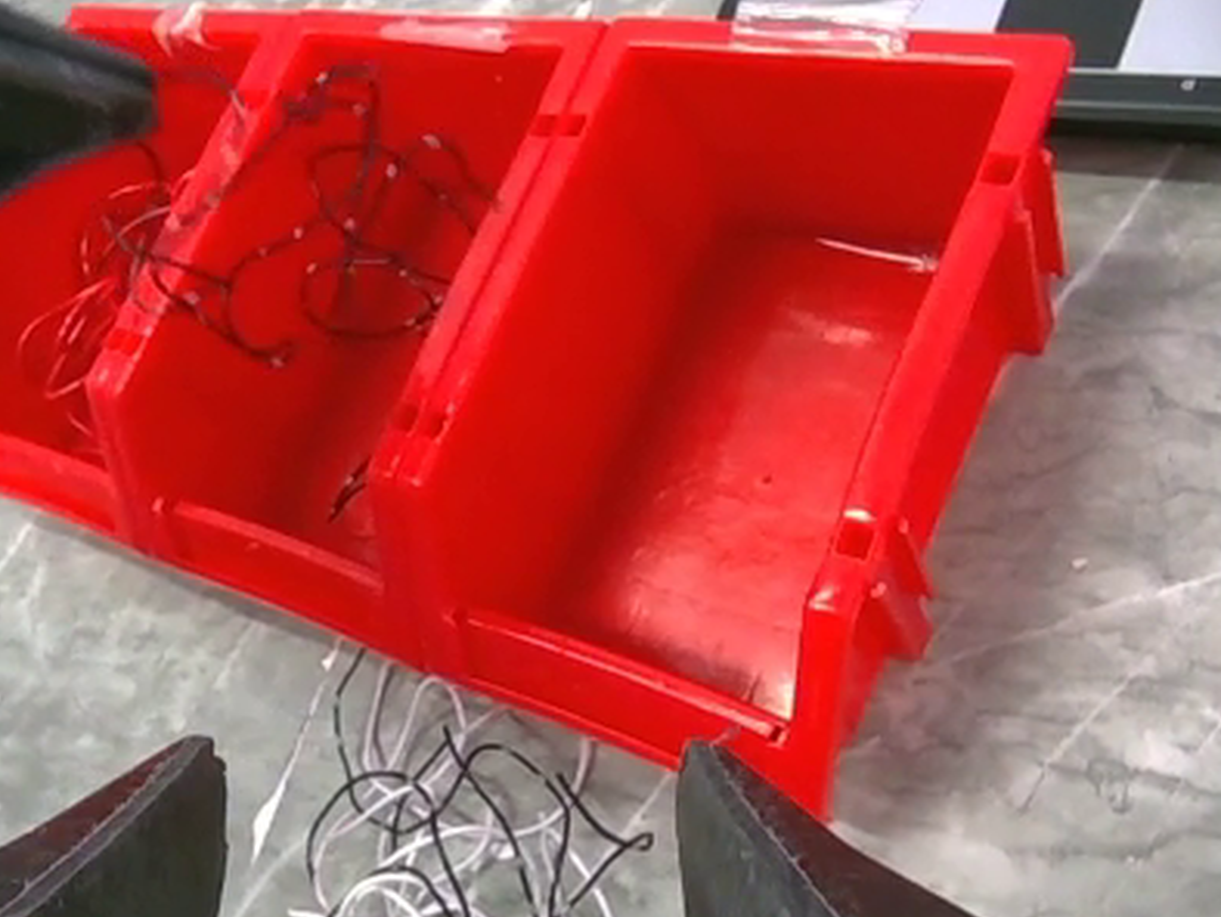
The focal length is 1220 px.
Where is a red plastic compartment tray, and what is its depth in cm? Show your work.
Pixel: (658, 460)
Endpoints: (357, 638), (598, 24)
Span in the image = √((598 - 357)² + (638 - 24)²) = 660 px
True span ≈ 18.1 cm
Depth = focal length · true span / span in the image = 1220 · 18.1 / 660 = 33.5 cm
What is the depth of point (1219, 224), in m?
0.311
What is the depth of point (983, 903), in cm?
28.8
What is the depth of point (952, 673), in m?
0.308
